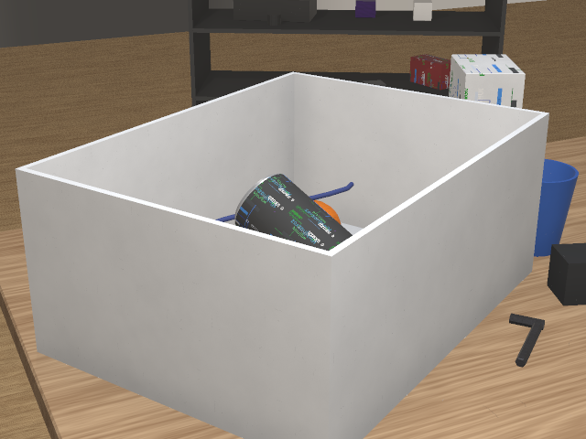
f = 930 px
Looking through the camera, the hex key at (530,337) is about 32.4 inches away.
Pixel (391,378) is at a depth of 28.3 inches.
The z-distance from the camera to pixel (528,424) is 28.2 inches.
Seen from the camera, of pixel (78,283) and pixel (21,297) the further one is pixel (21,297).
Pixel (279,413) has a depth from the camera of 26.3 inches.
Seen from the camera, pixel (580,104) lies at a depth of 159.6 inches.
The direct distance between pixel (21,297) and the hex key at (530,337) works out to 19.1 inches.
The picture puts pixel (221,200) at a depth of 38.8 inches.
